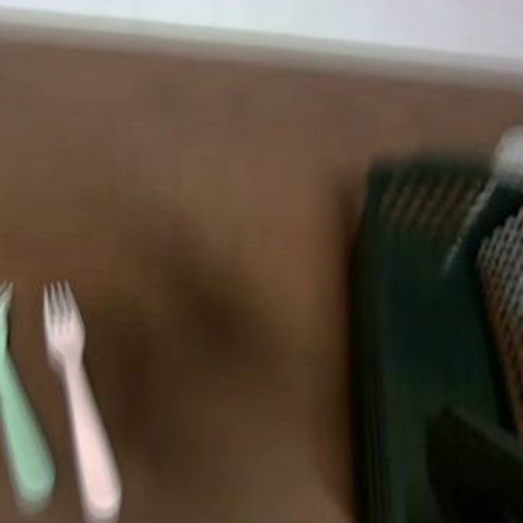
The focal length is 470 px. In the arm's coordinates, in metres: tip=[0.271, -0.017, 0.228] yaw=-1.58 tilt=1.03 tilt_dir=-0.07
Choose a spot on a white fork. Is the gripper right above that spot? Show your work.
White fork: pixel (98, 474)
Going straight down, the gripper lands at: (160, 521)
Error right in the image: about -0.041 m
Error up in the image: about 0.026 m
Image right, in the arm's axes = (cos(yaw), sin(yaw)) = (cos(-1.58), sin(-1.58)) = (-0.009, -1.000)
Image up, in the arm's axes = (-sin(yaw), cos(yaw)) = (1.000, -0.009)
Move = error right * image right + error up * image up = -0.041 * (-0.009, -1.000) + 0.026 * (1.000, -0.009) = (0.026, 0.041) m
Goal = tip + move = (0.271, -0.017) + (0.026, 0.041) = (0.297, 0.024) m
Distance to move = sqrt(0.026^2 + 0.041^2) = 0.049 m
Lined up (within 0.02 m)? 0.049 >= 0.02, so no
